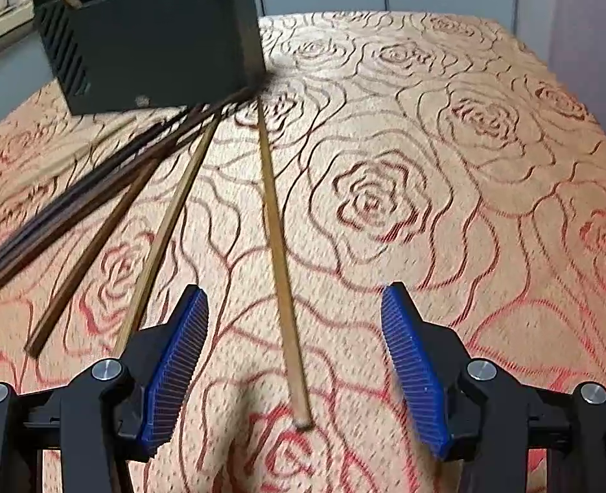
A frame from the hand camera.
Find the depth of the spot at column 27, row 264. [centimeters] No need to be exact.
21 cm
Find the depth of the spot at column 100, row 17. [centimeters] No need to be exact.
27 cm
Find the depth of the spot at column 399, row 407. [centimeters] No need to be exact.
14 cm
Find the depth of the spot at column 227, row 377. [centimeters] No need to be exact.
15 cm
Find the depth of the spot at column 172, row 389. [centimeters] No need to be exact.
9 cm
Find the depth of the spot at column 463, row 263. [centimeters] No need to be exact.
18 cm
